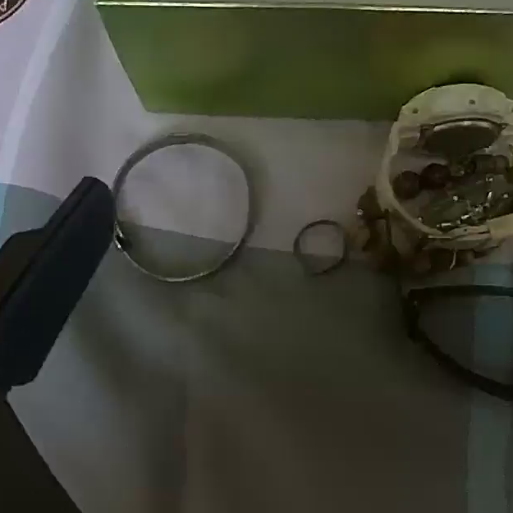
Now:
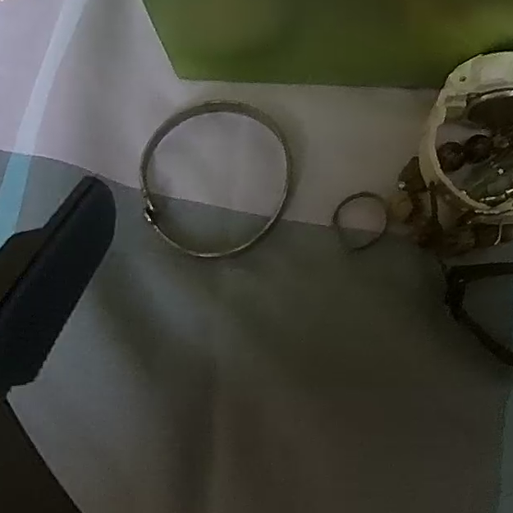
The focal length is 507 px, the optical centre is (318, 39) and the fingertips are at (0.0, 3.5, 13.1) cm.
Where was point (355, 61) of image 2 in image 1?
[313, 95]
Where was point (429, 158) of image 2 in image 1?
[384, 187]
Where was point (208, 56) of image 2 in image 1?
[174, 90]
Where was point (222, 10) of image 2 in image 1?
[187, 48]
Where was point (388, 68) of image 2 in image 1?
[346, 101]
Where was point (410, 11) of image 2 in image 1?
[365, 47]
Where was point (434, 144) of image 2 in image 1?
[388, 174]
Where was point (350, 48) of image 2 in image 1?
[307, 83]
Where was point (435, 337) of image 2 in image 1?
[395, 358]
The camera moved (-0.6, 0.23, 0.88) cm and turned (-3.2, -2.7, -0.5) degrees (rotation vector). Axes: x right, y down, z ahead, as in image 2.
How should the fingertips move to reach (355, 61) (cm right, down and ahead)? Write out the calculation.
Same point in image 1: (313, 95)
Lens distortion: small
Corrected for the turn = (313, 95) rotated by (3.2, 2.7, 0.5) degrees = (337, 67)
Parallax in x = 337 - 355 = -18 px
Pixels from centre = 337 - 318 = 19 px
Depth = (focal length * move right - pixels from centre * move ahead) / parallax = (507 * (-0.6) - 19 * 0.88) / (-18) = (-304.2 - 16.72) / (-18) = -320.92 / (-18) = 17.8 cm
Right of the camera = (x - centre x) * depth / focal length = (355 - 318) * 17.8 / 507 = 1.3 cm
Down from the camera = (y - centre y) * depth / focal length = (61 - 39) * 17.8 / 507 = 0.8 cm
From the fingertips = (right, down, depth) - fingertips = (1.3, 0.8, 17.8) - (0.0, 3.5, 13.1) = (1.3, -2.7, 4.7) cm
Between the fingers? no
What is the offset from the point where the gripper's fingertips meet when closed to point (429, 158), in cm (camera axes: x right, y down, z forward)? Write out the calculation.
Same point in image 1: (384, 187)
Lens distortion: small
Corrected for the turn = (384, 187) rotated by (3.2, 2.7, 0.5) degrees = (406, 158)
Parallax in x = 406 - 429 = -23 px
Pixels from centre = 406 - 318 = 88 px
Depth = (focal length * move right - pixels from centre * move ahead) / parallax = (507 * (-0.6) - 88 * 0.88) / (-23) = (-304.2 - 77.44) / (-23) = -381.64 / (-23) = 16.6 cm
Right of the camera ≈ 3.8 cm
Down from the camera ≈ 4.0 cm
From the fingertips = (right, down, depth) - fingertips = (3.8, 4.0, 16.6) - (0.0, 3.5, 13.1) = (3.8, 0.5, 3.5) cm
Between the fingers? no
